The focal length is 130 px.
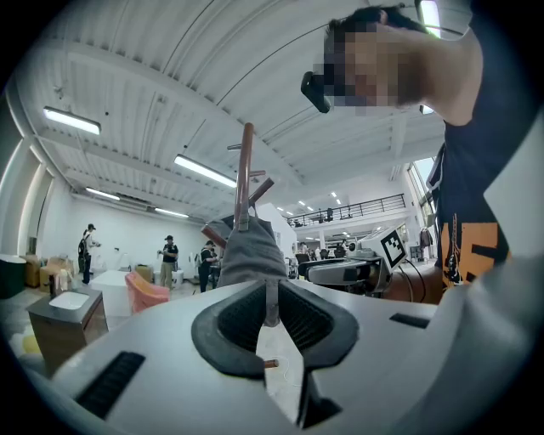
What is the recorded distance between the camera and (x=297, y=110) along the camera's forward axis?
63.70 inches

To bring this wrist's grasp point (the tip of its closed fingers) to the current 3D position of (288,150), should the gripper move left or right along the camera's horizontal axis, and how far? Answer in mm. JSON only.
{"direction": "right", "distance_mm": 307}

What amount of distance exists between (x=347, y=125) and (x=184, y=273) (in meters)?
6.263

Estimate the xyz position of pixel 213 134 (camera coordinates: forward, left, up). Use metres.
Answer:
(1.945, 1.057, 1.444)

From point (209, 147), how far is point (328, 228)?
4117 millimetres

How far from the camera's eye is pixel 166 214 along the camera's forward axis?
4228 millimetres

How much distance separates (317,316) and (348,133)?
2.771 meters

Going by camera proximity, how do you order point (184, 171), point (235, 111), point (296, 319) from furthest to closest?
1. point (184, 171)
2. point (235, 111)
3. point (296, 319)

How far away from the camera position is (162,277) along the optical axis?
258.4cm

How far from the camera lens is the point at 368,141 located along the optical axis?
1979mm

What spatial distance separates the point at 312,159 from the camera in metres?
2.675

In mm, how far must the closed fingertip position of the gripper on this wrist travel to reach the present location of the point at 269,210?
4426

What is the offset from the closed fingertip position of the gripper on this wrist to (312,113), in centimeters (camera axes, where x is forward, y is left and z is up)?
(152.7, -60.1, 164.3)

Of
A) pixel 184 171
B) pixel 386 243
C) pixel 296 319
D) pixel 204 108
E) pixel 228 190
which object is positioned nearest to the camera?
pixel 296 319

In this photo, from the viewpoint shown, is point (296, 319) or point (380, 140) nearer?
point (296, 319)

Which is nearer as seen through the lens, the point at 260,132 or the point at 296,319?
the point at 296,319

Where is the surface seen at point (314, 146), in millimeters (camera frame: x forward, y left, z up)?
(2318, -817, 1380)

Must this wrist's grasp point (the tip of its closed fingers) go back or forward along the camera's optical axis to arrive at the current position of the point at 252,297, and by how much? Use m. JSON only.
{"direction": "back", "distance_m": 0.021}

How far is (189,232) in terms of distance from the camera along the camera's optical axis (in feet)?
15.284

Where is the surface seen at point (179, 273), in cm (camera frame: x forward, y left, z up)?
(336.3, 297.9, -184.7)

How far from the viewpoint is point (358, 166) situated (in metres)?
2.499

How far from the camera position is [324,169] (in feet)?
9.825

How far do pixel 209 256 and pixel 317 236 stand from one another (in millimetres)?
3432

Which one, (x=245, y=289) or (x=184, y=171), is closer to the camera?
(x=245, y=289)

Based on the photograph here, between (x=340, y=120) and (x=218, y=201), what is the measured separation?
14.035ft

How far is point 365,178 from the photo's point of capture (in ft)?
8.622

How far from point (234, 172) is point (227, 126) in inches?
58.35
